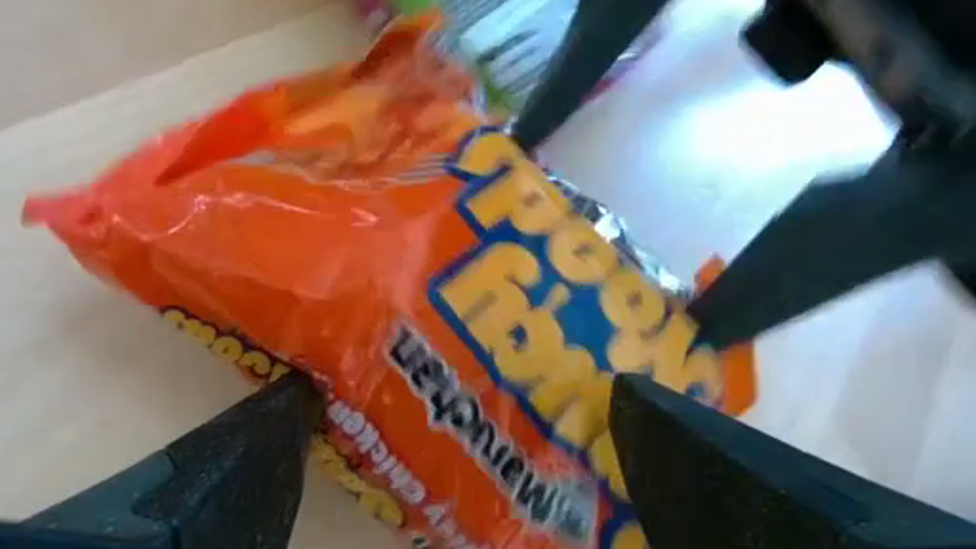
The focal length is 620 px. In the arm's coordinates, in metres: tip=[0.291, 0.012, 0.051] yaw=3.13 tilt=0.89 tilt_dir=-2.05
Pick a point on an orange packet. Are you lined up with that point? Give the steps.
Orange packet: at (397, 302)
Where the gripper would land if lowered vertically: (459, 396)
Offset right in the picture ≈ -0.013 m
Offset up in the picture ≈ 0.015 m
Picture right, in the arm's axes = (cos(yaw), sin(yaw)) = (cos(3.13), sin(3.13)) = (-1.000, 0.012)
Picture up, in the arm's axes = (-sin(yaw), cos(yaw)) = (-0.012, -1.000)
Move = offset right × picture right + offset up × picture up = -0.013 × (-1.000, 0.012) + 0.015 × (-0.012, -1.000) = (0.013, -0.015) m
Target = tip + move = (0.291, 0.012) + (0.013, -0.015) = (0.304, -0.003) m
Distance to move = √(0.013² + (-0.015)²) = 0.01985 m
Lined up (within 0.02 m)? 0.01985 < 0.02, so yes
